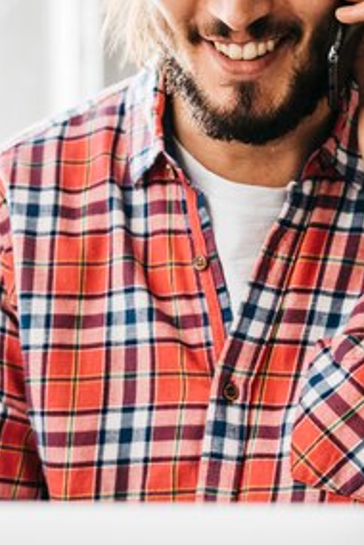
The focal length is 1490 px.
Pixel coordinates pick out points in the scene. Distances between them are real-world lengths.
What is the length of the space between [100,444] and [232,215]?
0.23 meters

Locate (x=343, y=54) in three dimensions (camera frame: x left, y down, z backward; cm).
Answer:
(-14, -18, -126)

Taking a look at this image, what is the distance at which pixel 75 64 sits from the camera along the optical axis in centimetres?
273

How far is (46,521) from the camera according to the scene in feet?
1.65

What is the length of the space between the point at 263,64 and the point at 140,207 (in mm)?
159

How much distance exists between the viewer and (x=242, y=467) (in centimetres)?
116

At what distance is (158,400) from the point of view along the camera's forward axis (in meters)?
1.20

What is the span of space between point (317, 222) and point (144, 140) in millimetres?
168

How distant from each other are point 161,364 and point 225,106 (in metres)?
0.22

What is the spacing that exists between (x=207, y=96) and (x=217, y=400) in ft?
0.83

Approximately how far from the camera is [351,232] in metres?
1.25

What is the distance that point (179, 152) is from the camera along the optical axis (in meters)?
1.30

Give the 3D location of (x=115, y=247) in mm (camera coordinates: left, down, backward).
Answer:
(55, -21, -1245)

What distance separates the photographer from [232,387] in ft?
3.86

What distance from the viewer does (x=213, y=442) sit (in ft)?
3.80

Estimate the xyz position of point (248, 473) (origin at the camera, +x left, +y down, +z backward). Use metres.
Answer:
(-0.05, 0.16, -1.16)

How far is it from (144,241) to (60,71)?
1516mm

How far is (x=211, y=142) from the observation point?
1.29 meters
